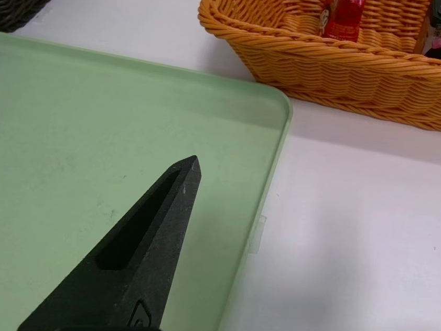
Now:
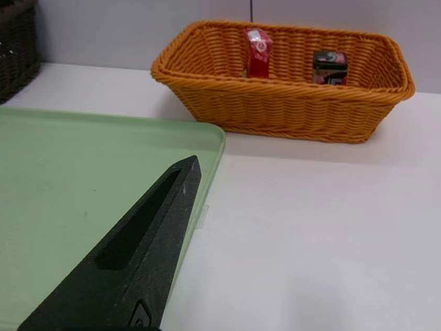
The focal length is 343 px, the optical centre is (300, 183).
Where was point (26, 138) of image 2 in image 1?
[46, 85]
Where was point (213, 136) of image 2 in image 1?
[276, 108]
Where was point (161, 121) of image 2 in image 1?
[211, 77]
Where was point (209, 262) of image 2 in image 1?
[264, 310]
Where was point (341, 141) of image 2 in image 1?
out of view
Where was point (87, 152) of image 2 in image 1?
[117, 115]
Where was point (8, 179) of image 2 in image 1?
[23, 147]
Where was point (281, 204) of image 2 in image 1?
[360, 224]
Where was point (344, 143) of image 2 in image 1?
out of view
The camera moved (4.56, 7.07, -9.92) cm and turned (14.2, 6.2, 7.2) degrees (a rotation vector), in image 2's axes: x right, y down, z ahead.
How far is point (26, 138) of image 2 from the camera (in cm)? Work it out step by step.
In image 1: (46, 85)
Lens distortion: small
Without the rotation = (46, 85) rotated by (-14.2, -6.2, -7.2) degrees = (-14, 204)
Disparity in y = 204 − 138 = 66 px
Pixels from centre = 204 − 183 = 21 px
Depth = (focal length × move down − pixels from centre × move ahead) / disparity = (343 × 7.07 − 21 × (-9.92)) / 66 = (2425.01 − (-208.32)) / 66 = 2633.33 / 66 = 39.9 cm
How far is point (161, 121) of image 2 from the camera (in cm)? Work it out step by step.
In image 1: (211, 77)
Lens distortion: small
Without the rotation = (211, 77) rotated by (-14.2, -6.2, -7.2) degrees = (167, 177)
Disparity in y = 177 − 121 = 56 px
Pixels from centre = 177 − 183 = -6 px
Depth = (focal length × move down − pixels from centre × move ahead) / disparity = (343 × 7.07 − (-6) × (-9.92)) / 56 = (2425.01 − 59.52) / 56 = 2365.49 / 56 = 42.2 cm
